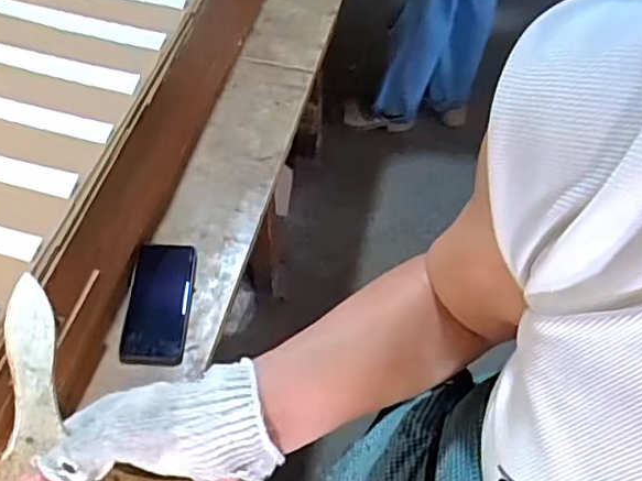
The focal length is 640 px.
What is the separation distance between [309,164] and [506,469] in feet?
5.126

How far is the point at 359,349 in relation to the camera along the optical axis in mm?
410

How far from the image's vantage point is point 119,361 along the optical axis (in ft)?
2.441

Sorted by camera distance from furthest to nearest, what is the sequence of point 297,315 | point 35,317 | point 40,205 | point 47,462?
point 297,315
point 40,205
point 35,317
point 47,462

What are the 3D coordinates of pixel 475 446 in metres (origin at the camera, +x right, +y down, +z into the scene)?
(0.099, 0.133, 0.424)

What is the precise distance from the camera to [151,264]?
0.815 m

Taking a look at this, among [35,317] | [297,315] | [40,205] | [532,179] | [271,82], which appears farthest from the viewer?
[297,315]

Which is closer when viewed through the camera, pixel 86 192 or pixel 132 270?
pixel 86 192

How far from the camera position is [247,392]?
0.364m

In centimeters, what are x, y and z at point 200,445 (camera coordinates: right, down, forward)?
(-6.6, 11.2, 34.6)

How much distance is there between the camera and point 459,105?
200.4cm

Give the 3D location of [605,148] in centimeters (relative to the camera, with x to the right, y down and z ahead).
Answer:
(9.4, -3.1, 22.1)

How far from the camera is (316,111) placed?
175.7 centimetres

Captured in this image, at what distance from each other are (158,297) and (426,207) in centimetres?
108.8

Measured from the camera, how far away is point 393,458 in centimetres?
50.2

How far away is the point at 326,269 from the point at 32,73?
3.119ft

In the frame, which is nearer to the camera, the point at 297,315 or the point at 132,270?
the point at 132,270

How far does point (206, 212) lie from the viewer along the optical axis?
888 millimetres

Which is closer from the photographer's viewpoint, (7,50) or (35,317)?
(35,317)

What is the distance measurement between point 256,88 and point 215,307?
416 millimetres

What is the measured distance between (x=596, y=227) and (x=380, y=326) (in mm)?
206

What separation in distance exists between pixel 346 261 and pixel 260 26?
68.1cm

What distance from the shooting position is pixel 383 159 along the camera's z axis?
2081 millimetres
